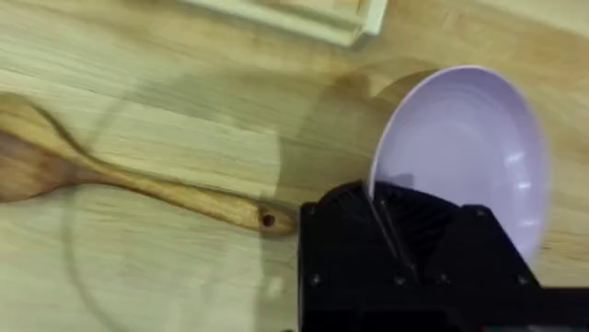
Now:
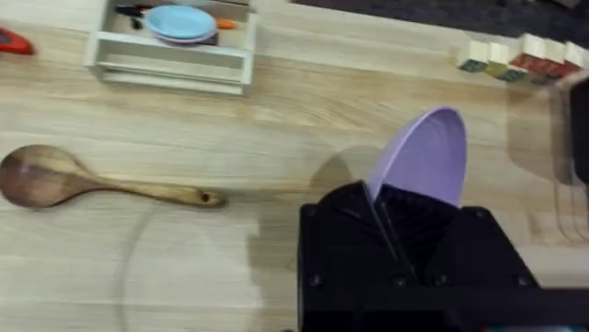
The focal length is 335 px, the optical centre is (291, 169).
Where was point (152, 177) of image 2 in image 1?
[183, 170]
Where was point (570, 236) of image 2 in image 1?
out of view
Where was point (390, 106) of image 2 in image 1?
[585, 101]
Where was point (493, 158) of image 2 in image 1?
out of view
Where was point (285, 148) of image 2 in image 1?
hidden
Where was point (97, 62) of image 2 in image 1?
out of view
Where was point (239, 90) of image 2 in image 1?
[348, 39]
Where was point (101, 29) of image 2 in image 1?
out of view
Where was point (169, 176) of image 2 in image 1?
[212, 173]
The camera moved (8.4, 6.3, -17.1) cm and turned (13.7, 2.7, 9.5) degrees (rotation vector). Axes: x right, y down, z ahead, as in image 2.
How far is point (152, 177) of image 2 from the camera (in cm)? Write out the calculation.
Match in image 1: (183, 170)
Lens distortion: small
With the camera's turn undone = (183, 170) rotated by (-13.7, -2.7, -9.5) degrees = (170, 273)
Disparity in y = 273 - 177 = 96 px
Pixels from centre = 273 - 169 = 104 px
Depth = (focal length * move down - pixels from centre * move ahead) / disparity = (335 * 6.3 - 104 * (-17.1)) / 96 = (2110.5 - (-1778.4)) / 96 = 3888.9 / 96 = 40.5 cm
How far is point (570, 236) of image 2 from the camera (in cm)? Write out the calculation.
Match in image 1: out of view, so can't triangulate
Estimated depth ≈ 46.8 cm
